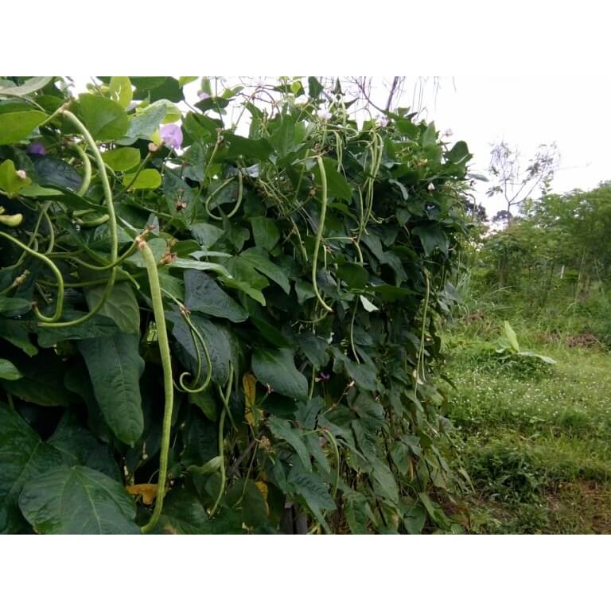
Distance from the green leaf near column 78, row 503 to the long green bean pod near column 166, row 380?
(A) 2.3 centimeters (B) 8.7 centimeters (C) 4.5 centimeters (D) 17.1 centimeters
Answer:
D
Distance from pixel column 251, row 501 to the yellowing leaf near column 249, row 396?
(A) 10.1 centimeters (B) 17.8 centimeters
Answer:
B
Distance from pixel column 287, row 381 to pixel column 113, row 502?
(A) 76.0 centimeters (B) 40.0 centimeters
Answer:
B
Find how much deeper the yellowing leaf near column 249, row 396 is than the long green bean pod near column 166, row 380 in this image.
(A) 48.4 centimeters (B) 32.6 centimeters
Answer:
A
